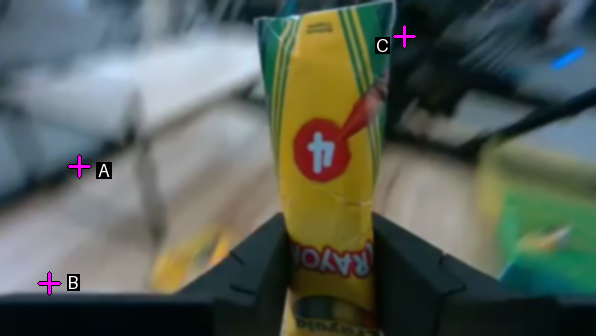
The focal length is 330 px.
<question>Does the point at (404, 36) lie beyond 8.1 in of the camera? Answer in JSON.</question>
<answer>{"result": true}</answer>
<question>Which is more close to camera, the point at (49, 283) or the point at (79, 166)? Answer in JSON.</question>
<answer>{"result": "point at (49, 283)"}</answer>
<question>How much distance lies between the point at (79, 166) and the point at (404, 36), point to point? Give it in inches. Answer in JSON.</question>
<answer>{"result_in": 19.4}</answer>
